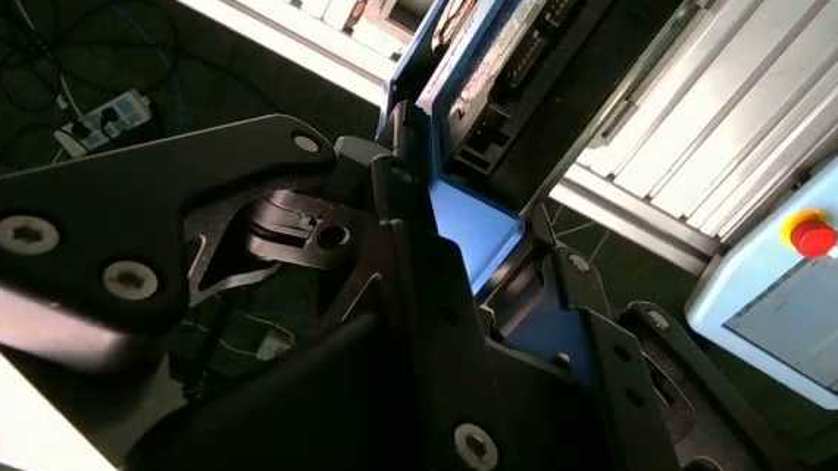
How wide is the red button from the gripper's point of view, in cm?
3.0

